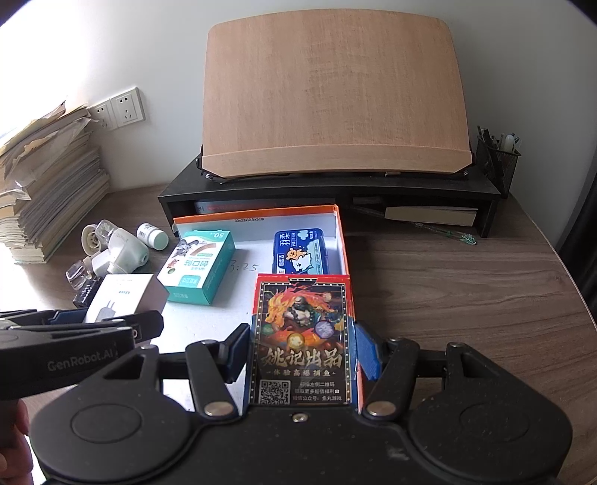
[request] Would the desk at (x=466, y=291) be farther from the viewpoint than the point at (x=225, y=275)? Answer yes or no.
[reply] No.
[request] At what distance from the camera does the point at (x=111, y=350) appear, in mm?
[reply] Roughly 96mm.
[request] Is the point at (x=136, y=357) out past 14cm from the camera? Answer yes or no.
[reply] No.
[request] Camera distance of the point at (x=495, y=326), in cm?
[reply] Roughly 24.6cm.
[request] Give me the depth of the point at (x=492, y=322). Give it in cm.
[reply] Roughly 24.9cm.
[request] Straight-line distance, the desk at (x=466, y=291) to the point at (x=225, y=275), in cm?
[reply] Roughly 29.5cm.
